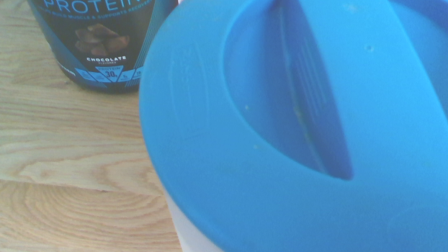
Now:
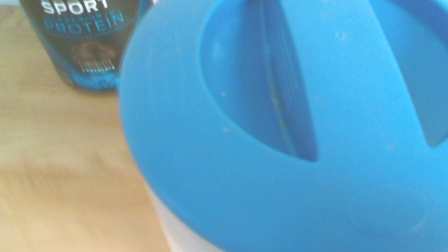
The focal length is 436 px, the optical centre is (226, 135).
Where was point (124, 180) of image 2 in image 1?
[133, 194]
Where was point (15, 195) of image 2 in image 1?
[0, 208]
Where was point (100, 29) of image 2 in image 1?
[110, 8]
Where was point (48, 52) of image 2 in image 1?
[47, 36]
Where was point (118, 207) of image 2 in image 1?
[124, 227]
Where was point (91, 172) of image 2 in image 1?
[94, 183]
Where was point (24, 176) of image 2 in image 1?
[13, 185]
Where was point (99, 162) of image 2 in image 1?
[103, 171]
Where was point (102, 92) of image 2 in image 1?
[110, 87]
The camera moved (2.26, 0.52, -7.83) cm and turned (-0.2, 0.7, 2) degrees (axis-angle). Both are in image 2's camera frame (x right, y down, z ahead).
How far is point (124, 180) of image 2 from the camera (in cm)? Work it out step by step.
Same point in image 1: (133, 194)
Lens distortion: small
Corrected for the turn = (133, 194) rotated by (0.2, -0.7, -2) degrees = (130, 196)
Shift in y = 196 − 180 = 16 px
Pixels from centre = 196 − 135 = 61 px
Depth = (focal length × move down − pixels from centre × move ahead) / shift = (436 × 0.52 − 61 × (-7.83)) / 16 = (226.72 − (-477.63)) / 16 = 704.35 / 16 = 44.0 cm
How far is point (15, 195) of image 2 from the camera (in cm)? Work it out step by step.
Same point in image 1: (0, 208)
Lens distortion: small
Corrected for the turn = (0, 208) rotated by (0.2, -0.7, -2) degrees = (-4, 215)
Shift in y = 215 − 195 = 20 px
Pixels from centre = 215 − 135 = 80 px
Depth = (focal length × move down − pixels from centre × move ahead) / shift = (436 × 0.52 − 80 × (-7.83)) / 20 = (226.72 − (-626.4)) / 20 = 853.12 / 20 = 42.7 cm
